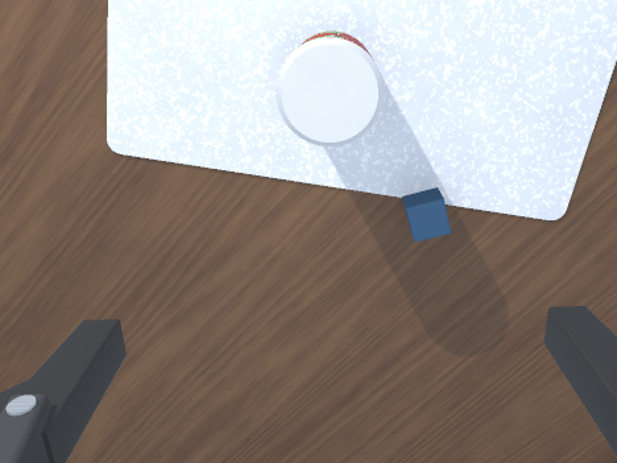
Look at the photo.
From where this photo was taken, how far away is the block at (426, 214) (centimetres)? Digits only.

46.9

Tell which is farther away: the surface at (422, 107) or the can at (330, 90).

surface at (422, 107)

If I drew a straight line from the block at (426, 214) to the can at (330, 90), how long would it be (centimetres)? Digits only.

16.4

